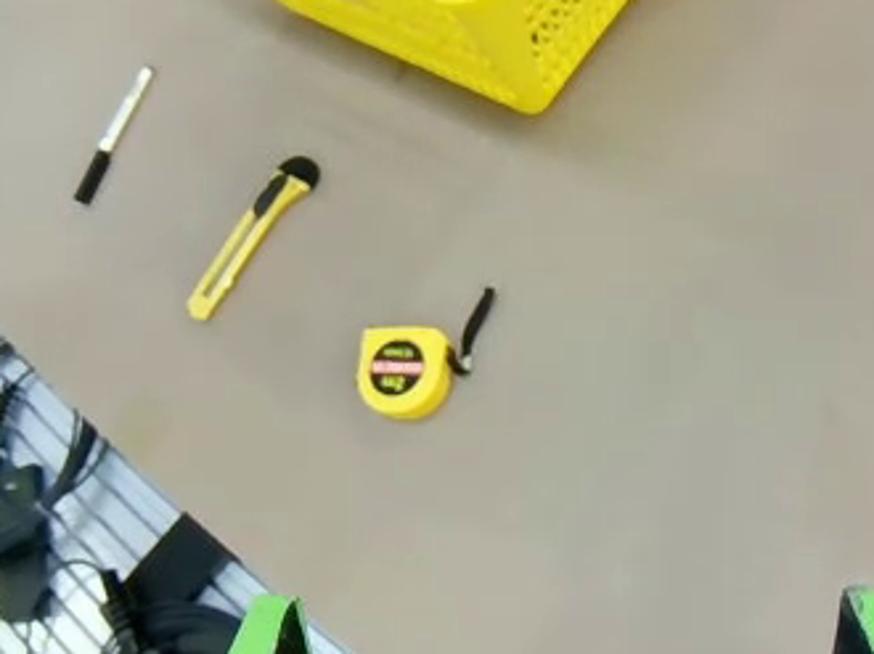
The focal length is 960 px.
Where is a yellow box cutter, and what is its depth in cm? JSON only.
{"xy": [295, 178], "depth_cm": 69.6}
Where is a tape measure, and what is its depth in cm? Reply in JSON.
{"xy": [409, 364], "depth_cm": 60.5}
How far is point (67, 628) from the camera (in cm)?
77.5
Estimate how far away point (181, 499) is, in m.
0.632
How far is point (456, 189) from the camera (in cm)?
66.9
